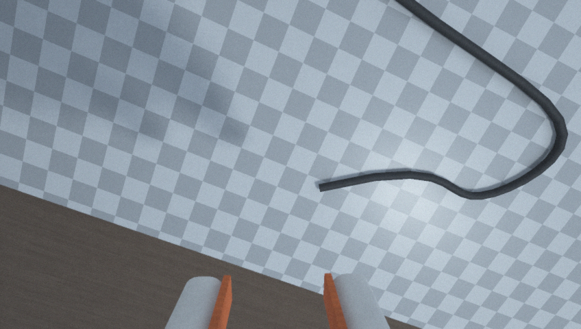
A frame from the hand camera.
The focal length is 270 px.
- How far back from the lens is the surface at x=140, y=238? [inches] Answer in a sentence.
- From the lens, the surface at x=140, y=238 is about 42.2 inches away.
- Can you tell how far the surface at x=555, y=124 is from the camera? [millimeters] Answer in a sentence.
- Relative to the camera, the surface at x=555, y=124 sits at a depth of 172 millimeters.
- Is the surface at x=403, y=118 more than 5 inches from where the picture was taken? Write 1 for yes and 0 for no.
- 1
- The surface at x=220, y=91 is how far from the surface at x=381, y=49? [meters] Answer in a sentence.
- The surface at x=381, y=49 and the surface at x=220, y=91 are 0.098 meters apart.
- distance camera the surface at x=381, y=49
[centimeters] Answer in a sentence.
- In this image, the depth of the surface at x=381, y=49 is roughly 16.0 centimeters.
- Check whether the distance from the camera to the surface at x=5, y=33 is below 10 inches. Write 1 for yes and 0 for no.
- 1
